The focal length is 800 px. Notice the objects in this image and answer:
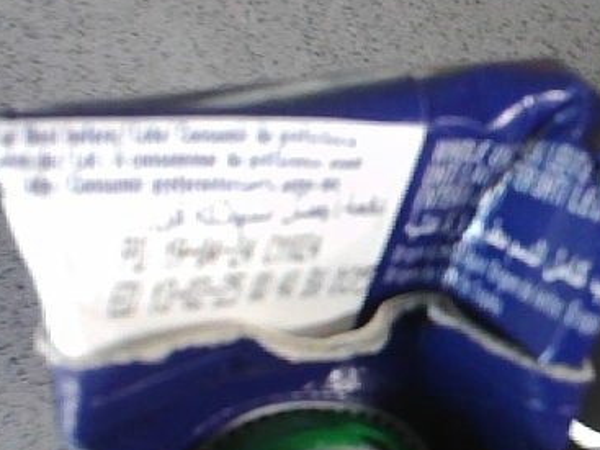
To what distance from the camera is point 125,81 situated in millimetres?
400

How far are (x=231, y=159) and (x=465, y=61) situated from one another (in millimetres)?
398

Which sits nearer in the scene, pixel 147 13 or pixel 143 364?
pixel 143 364

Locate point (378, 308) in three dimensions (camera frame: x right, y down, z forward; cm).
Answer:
(0.8, 0.8, 8.0)

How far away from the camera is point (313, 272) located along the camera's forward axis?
74 mm

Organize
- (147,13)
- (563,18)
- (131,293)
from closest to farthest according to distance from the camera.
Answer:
(131,293), (147,13), (563,18)

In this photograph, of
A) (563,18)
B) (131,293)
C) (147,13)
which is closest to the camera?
(131,293)

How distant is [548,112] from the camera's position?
0.235 feet

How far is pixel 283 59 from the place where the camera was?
0.423 metres

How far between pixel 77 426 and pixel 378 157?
0.034 m

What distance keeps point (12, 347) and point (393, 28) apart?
0.829 ft

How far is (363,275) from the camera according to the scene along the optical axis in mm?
77

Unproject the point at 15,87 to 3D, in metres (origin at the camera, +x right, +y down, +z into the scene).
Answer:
(-0.135, -0.065, 0.387)

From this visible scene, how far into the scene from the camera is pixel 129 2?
16.23 inches

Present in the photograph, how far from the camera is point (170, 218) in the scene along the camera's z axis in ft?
0.212

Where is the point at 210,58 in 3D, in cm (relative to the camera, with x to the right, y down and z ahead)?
(-4.6, -8.6, 41.4)

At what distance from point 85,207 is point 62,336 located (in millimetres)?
12

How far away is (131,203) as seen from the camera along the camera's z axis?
0.205 feet

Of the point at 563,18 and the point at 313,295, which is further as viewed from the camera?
the point at 563,18

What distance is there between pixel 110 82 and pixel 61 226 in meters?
0.352

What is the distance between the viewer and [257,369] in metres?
0.077

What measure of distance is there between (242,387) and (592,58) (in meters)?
0.429

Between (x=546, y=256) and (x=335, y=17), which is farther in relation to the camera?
(x=335, y=17)
